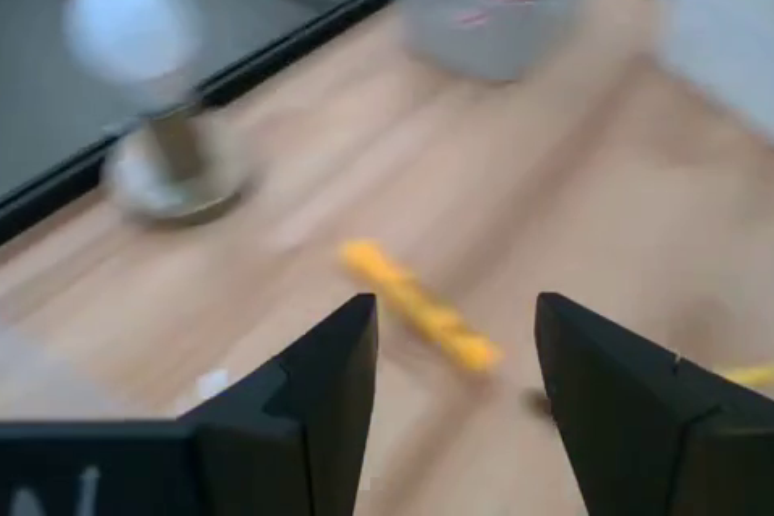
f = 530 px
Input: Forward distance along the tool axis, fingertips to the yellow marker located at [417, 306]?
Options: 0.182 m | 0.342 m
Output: 0.182 m
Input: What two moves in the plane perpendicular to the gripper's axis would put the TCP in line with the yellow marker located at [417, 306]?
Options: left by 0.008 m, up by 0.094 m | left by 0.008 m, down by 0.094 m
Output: left by 0.008 m, down by 0.094 m
